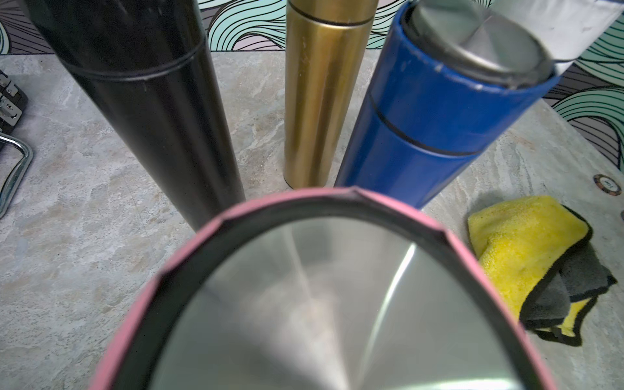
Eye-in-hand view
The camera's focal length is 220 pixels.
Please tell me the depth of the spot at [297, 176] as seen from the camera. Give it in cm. 27.9 cm
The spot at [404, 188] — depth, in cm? 11.5 cm
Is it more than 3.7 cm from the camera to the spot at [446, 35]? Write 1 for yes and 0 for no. 1
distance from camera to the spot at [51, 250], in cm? 23.5 cm
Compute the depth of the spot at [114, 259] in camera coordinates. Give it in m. 0.238 m
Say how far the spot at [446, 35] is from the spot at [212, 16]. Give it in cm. 51.7 cm
